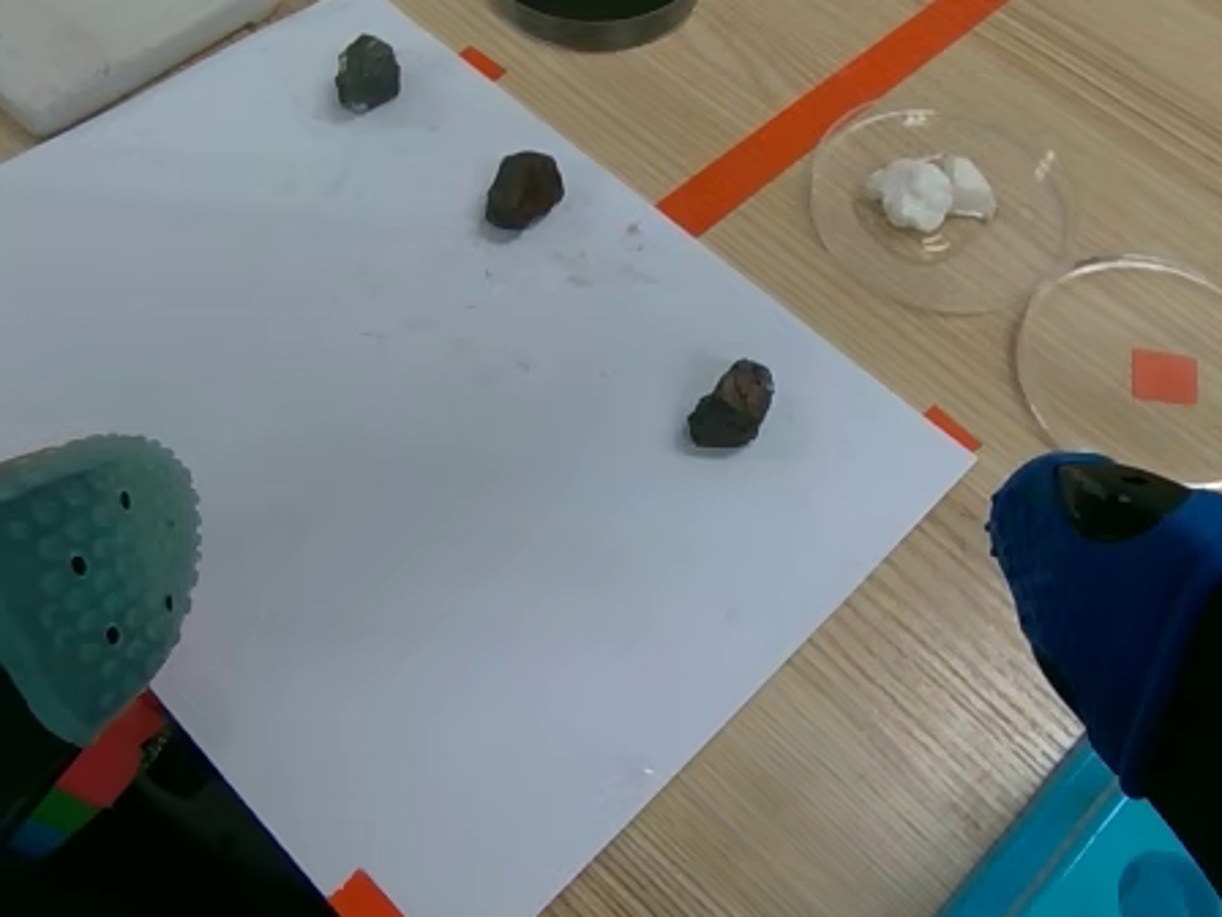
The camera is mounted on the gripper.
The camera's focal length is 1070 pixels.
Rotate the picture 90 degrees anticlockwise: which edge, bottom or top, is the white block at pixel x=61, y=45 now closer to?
bottom
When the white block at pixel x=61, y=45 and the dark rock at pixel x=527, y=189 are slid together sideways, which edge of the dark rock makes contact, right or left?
left
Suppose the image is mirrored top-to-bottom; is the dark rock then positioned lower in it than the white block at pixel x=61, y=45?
no
